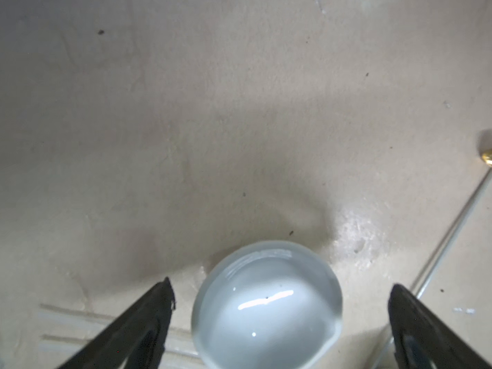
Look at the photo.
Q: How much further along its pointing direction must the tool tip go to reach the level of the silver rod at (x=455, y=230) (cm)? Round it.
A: ~4 cm
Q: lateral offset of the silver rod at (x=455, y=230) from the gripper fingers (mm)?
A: right by 101 mm
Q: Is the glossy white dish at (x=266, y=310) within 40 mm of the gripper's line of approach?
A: yes
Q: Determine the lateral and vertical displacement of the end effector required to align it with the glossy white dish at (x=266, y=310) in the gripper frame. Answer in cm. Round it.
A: left by 1 cm, down by 2 cm
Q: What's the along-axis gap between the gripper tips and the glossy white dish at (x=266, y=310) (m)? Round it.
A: ~0.01 m
